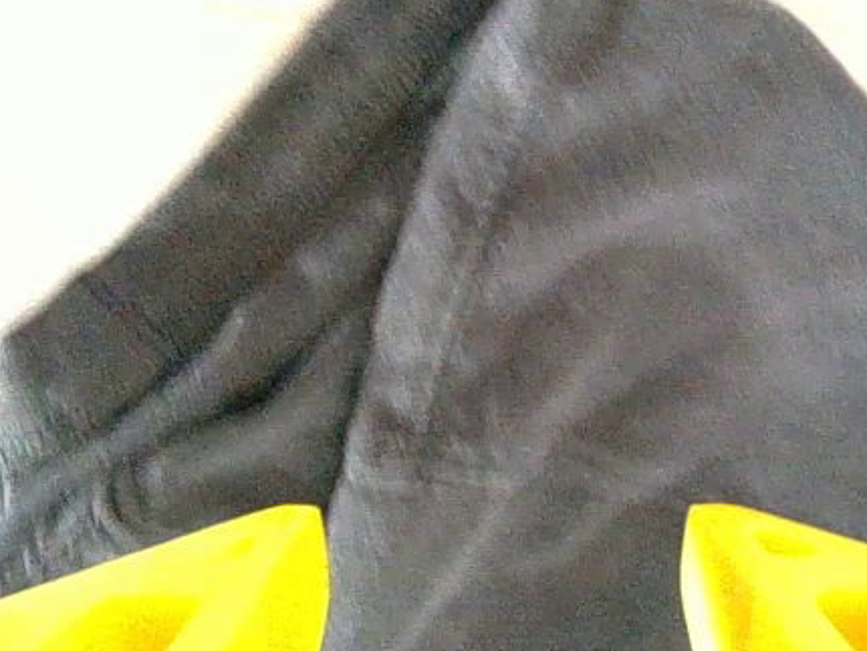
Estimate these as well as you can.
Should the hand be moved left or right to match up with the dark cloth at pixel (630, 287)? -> right
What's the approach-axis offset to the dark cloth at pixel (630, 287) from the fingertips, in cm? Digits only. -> 9.6
